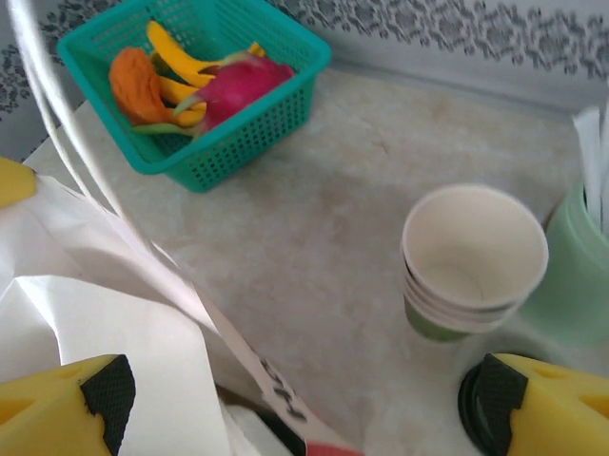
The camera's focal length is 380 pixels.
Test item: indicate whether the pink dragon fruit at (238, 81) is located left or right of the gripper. I'm going with left.
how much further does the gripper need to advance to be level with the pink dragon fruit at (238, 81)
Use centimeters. About 40cm along the axis.
